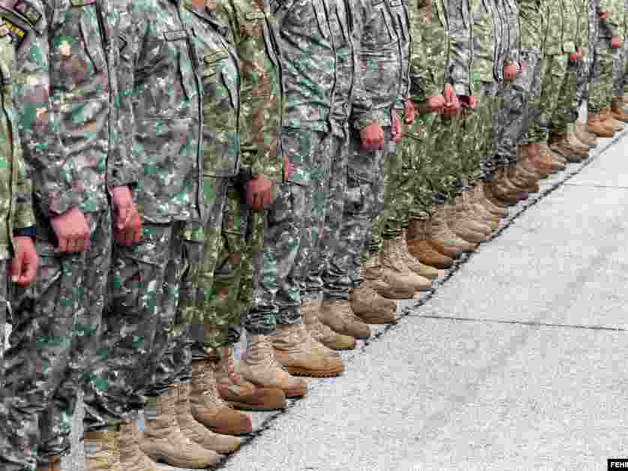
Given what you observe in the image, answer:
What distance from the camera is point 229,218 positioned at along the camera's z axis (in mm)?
5484

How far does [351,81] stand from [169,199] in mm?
2042

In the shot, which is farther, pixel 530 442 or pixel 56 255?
pixel 530 442

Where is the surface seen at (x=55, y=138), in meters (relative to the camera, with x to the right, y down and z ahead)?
(-0.74, -0.28, 3.96)

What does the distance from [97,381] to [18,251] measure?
3.21 ft

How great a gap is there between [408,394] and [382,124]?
1583 mm

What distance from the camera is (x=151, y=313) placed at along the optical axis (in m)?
4.69

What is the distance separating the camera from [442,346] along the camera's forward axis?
6.90 meters

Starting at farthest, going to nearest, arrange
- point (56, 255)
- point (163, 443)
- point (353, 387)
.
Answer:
point (353, 387) → point (163, 443) → point (56, 255)

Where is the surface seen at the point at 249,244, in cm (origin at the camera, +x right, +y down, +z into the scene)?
(-26, 4, 561)

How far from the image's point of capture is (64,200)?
4.03 m

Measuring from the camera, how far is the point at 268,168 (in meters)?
5.51

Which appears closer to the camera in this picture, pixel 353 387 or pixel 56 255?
pixel 56 255

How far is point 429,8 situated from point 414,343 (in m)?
2.36

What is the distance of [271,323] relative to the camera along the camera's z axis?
6051mm

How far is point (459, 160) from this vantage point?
30.0 ft

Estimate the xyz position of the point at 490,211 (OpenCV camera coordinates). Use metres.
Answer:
(1.28, -0.17, 10.10)

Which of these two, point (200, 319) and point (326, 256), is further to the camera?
point (326, 256)

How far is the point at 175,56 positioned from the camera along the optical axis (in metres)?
4.65

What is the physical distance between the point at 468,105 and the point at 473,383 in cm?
303

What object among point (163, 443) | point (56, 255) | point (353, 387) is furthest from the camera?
point (353, 387)

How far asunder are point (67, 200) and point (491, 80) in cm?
561

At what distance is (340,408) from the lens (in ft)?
19.2
